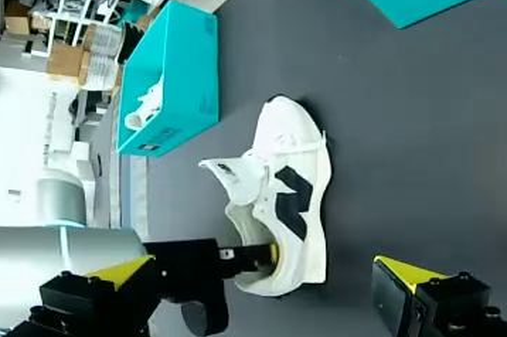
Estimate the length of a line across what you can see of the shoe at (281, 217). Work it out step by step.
Actual size ≈ 23.0 cm
Endpoints: (256, 131), (302, 284)
Size in the image = √((302 − 256)² + (284 − 131)²) = 160 px
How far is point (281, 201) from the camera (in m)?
0.384
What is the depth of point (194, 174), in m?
0.710
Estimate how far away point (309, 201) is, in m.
0.407
